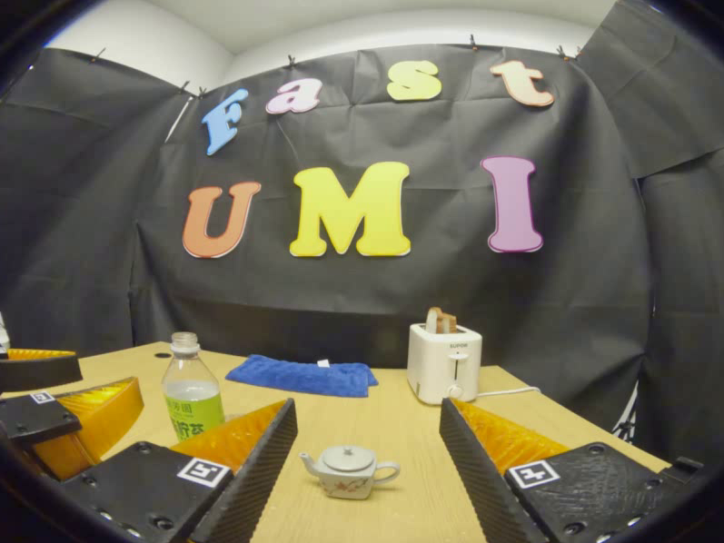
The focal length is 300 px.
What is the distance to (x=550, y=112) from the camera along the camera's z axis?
74.3cm

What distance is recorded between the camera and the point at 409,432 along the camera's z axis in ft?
1.396

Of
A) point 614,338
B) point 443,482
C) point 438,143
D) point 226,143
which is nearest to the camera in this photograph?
point 443,482

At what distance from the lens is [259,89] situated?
3.717ft

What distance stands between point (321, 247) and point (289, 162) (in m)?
0.391

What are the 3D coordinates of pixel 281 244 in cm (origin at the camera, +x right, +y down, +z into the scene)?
(-25.2, -10.0, 91.4)

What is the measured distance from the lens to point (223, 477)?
5.9 centimetres

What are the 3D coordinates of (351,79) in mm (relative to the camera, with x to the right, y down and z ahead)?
(-48, -912, 1003)

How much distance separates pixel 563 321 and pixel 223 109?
172.7 cm

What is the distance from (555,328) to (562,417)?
371mm

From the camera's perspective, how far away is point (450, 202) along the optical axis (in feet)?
2.629

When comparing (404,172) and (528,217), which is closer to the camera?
(528,217)

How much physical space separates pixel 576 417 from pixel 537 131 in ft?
3.023

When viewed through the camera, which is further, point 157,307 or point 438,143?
point 157,307

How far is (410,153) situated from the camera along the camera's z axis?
866 millimetres

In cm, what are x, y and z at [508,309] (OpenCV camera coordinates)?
(40.7, 11.1, 75.6)

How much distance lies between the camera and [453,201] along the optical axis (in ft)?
2.618

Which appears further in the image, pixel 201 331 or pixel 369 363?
pixel 201 331

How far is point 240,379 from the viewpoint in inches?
25.08

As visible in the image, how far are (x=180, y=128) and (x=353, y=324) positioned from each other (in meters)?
1.464

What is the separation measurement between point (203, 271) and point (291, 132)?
0.666 metres

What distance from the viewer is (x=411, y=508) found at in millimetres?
216

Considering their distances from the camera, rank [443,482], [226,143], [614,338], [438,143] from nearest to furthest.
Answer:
[443,482]
[614,338]
[438,143]
[226,143]
